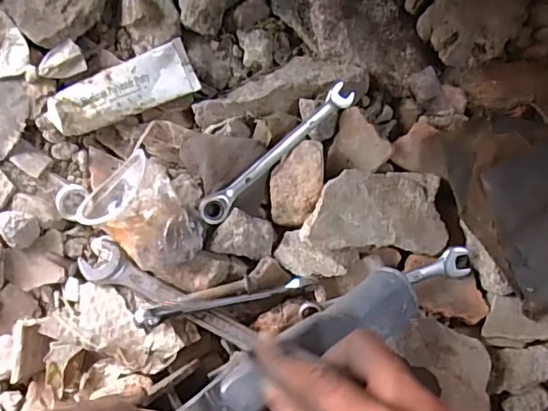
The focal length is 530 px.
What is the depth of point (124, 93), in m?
0.425
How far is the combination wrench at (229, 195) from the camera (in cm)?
43.1
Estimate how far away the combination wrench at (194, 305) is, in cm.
42.0
